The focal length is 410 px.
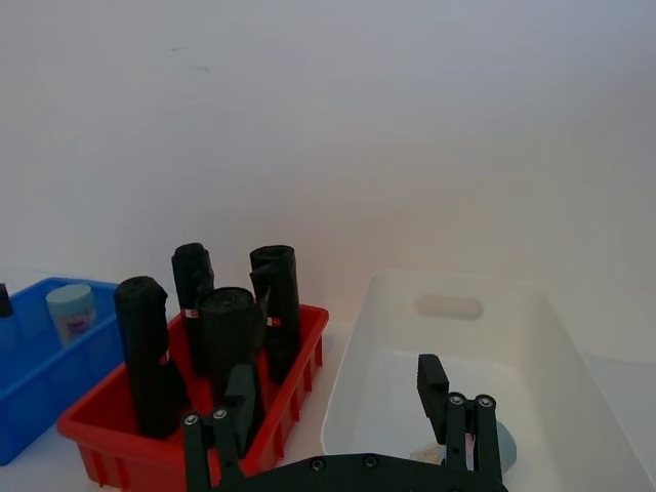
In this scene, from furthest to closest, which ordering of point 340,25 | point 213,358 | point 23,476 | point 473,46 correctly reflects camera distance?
point 340,25, point 473,46, point 23,476, point 213,358

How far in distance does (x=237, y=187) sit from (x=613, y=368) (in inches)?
21.76

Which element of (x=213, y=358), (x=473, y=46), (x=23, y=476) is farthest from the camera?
(x=473, y=46)

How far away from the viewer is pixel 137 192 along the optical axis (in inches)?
24.87

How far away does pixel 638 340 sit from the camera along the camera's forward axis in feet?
1.653

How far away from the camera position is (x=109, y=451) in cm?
31.4

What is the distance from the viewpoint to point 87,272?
28.55 inches

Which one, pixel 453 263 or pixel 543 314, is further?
pixel 453 263

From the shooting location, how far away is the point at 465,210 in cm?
50.3

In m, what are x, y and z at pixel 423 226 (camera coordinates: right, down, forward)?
(0.127, -0.027, 0.526)

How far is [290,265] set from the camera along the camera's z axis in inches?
16.65

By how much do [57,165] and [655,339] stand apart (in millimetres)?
896

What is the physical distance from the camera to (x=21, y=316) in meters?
0.534

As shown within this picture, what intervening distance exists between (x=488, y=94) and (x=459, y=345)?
301 mm

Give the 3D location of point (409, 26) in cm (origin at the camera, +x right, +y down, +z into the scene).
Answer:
(9.3, -24.7, 44.8)

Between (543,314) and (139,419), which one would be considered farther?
(543,314)

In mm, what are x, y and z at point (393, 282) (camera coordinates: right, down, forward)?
(83, 45, 502)

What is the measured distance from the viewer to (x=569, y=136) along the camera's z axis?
0.442 meters

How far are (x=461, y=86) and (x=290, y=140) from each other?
0.220 m

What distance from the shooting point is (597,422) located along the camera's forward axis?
0.306 metres

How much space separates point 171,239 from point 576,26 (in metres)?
0.596

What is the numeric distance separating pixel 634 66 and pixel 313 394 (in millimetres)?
484

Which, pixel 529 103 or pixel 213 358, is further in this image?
pixel 529 103
